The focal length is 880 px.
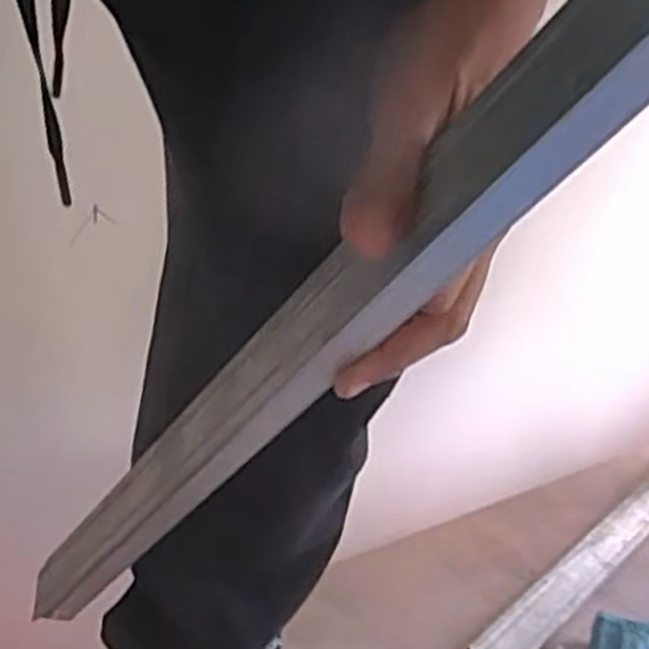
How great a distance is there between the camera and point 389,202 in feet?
1.148

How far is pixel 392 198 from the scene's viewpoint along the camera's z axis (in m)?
0.351

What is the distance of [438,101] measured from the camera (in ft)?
1.214

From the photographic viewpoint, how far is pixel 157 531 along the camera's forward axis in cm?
50.7

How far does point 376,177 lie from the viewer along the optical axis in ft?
1.175

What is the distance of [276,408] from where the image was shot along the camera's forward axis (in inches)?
16.37

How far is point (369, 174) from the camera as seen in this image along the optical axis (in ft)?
1.180

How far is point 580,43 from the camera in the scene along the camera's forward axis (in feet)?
1.012

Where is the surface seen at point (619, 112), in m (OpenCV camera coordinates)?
(0.092, -0.064, 0.297)

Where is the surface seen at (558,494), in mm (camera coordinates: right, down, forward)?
(306, 225, 1152)

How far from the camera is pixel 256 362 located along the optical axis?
43.5cm

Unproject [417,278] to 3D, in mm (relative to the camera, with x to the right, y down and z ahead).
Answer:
(35, -16, 349)
